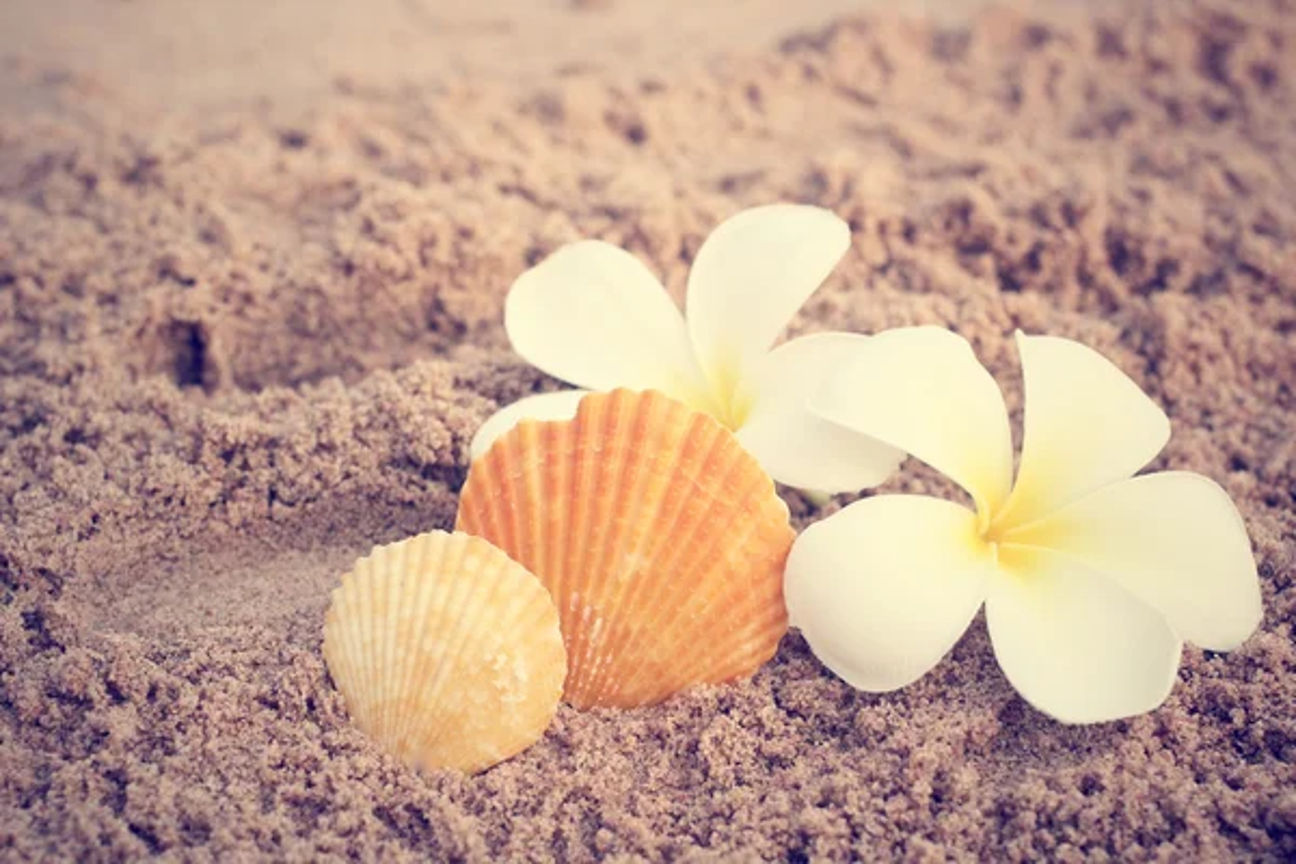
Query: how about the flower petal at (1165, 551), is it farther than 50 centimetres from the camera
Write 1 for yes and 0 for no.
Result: 0
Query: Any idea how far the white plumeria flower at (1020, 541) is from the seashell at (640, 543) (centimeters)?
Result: 5.8 centimetres
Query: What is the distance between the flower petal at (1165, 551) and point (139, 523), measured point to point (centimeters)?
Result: 16.3 centimetres
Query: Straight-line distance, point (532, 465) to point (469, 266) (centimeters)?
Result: 8.8 centimetres
